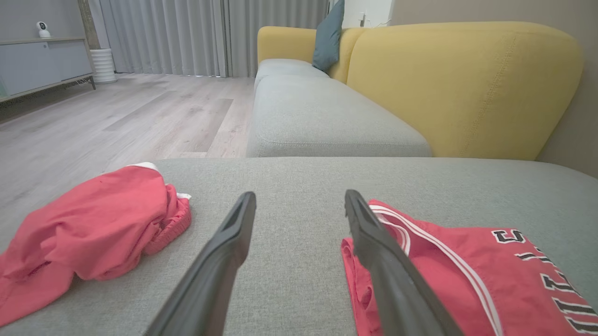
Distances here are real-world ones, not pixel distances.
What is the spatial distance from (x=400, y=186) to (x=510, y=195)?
18.5 centimetres

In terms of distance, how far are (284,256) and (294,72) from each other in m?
1.655

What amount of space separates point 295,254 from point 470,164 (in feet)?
1.466

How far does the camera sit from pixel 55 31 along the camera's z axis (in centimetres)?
212.2

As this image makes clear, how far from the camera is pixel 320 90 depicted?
3.535 feet

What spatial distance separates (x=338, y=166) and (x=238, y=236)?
366 mm

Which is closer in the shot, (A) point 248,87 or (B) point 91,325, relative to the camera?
(B) point 91,325

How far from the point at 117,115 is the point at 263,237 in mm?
2015

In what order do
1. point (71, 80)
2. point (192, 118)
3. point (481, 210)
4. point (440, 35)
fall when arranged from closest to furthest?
point (481, 210), point (440, 35), point (192, 118), point (71, 80)

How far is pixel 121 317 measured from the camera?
7.32 inches

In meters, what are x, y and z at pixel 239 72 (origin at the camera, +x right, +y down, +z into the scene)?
(-0.903, -1.625, 3.452)

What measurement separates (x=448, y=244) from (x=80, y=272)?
0.322 m

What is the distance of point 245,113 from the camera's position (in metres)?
1.925

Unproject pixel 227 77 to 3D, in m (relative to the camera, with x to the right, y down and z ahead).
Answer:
(-1.056, -1.485, 3.328)

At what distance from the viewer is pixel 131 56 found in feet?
10.294

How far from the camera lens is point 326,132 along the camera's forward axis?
658 mm

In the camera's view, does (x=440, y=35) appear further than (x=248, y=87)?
No

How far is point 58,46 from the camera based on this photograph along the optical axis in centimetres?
183.2

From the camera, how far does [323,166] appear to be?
42.8 centimetres

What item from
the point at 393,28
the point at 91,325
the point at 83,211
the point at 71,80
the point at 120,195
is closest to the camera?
the point at 91,325

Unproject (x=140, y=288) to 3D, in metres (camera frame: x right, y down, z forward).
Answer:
(-0.148, 0.103, 0.207)

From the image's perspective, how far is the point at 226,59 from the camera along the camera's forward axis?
3.321 meters

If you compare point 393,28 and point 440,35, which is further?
point 393,28
